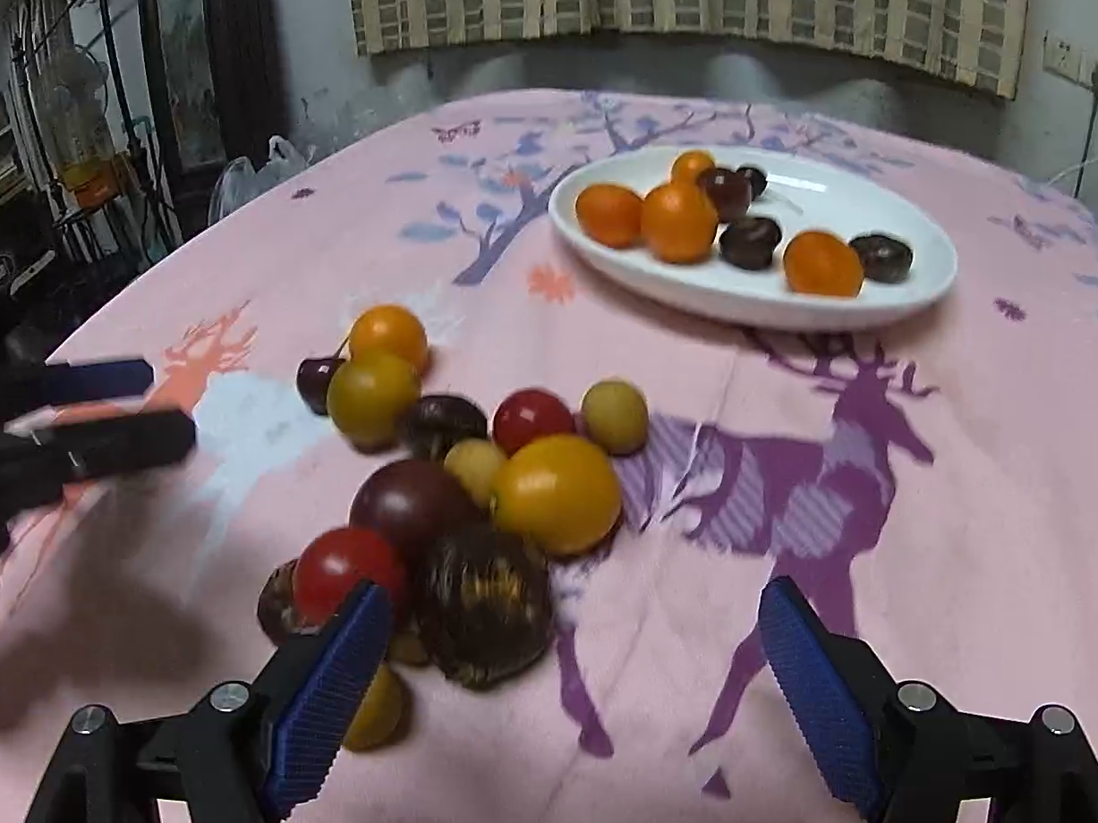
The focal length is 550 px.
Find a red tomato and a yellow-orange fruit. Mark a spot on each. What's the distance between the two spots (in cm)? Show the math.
Red tomato: pixel (344, 566), depth ≈ 12.6 cm
Yellow-orange fruit: pixel (557, 492), depth ≈ 16.2 cm
Offset across the image ≈ 5.4 cm
Depth offset = 16.2 - 12.6 = 3.6 cm
Straight-line distance = √(offset across the image² + depth offset²) = √(5.4² + 3.6²) = 6.5 cm
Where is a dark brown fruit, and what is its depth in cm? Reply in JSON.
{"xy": [482, 597], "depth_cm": 13.4}
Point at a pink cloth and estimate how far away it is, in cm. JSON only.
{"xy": [1021, 499], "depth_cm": 17.0}
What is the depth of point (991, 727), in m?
0.062
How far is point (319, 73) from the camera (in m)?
1.195
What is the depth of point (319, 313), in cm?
30.0
